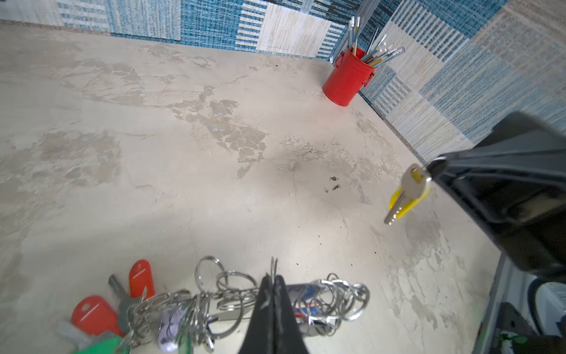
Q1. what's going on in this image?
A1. A robot gripper holds a small yellow and silver item over a worn, pale tabletop with a tangle of metal rings and colorful key-like pieces at the near edge and a red cup of brushes or tools at the back.

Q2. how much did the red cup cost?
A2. Can't tell from a photo.

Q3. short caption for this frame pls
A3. Gripper above a worn table with keys and rings

Q4. Any idea how far the keys located at (409, 189) is from the surface at (114, 99)? (Unit: centimeters) Leave out the unit.
A4. 38.8

